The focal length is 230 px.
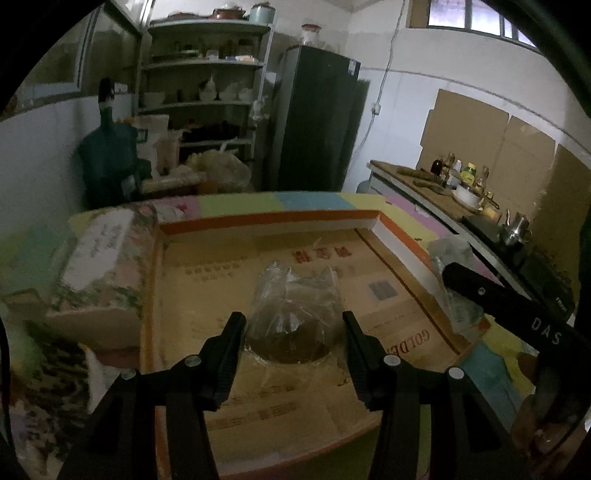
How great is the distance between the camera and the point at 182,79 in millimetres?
1245

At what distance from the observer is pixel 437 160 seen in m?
1.147

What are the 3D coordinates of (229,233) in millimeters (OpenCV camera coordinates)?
(-71, -27, 246)

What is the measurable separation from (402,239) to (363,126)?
1935 millimetres

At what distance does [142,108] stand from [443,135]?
2127 millimetres

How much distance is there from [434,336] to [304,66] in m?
1.815

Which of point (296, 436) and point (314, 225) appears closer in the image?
point (296, 436)

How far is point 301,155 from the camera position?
1.760 meters

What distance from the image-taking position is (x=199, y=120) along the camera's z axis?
154.3cm

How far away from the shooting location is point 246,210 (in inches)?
12.69

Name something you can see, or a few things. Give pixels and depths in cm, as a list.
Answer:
- flat box (207, 292): 19.0 cm

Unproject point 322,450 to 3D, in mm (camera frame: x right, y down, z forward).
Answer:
(15, 100, 85)

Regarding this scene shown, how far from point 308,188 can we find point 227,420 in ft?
6.692

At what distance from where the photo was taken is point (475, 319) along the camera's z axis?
12.9cm

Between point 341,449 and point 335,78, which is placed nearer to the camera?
point 341,449

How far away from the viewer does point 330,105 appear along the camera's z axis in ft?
4.970

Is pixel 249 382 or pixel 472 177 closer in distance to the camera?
pixel 249 382

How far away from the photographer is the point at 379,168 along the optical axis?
1.027 metres
